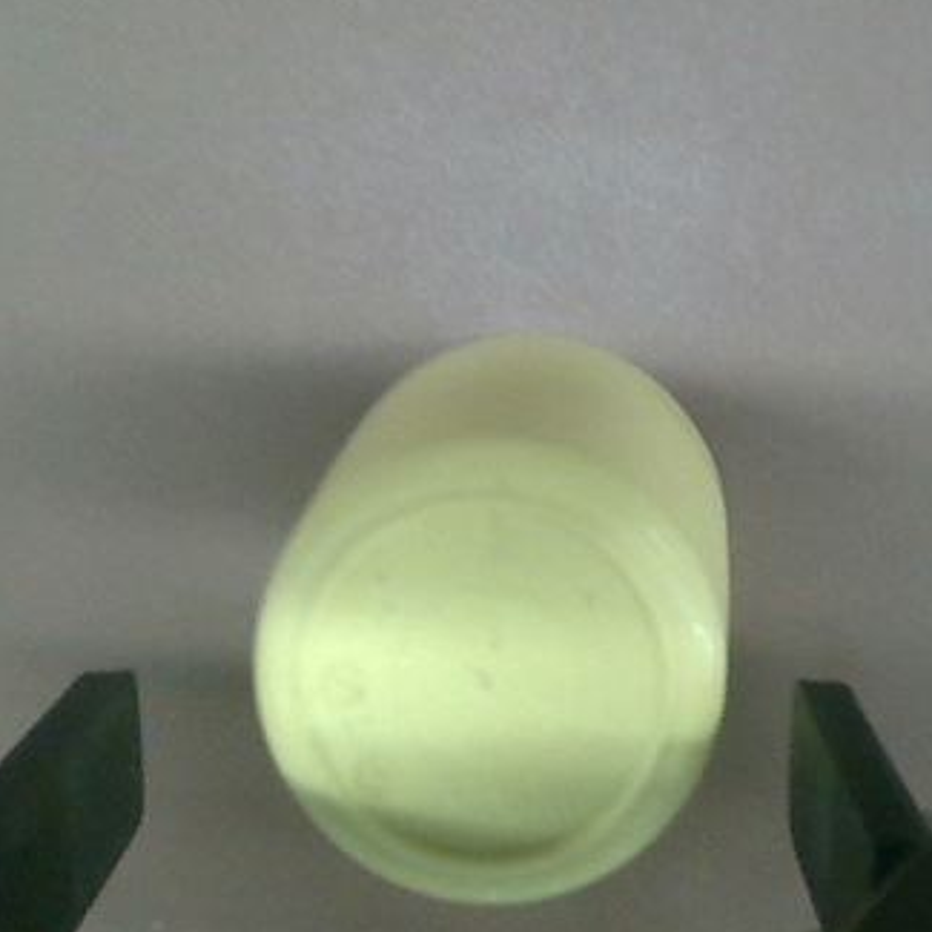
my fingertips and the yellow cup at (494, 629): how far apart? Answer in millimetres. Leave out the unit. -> 41
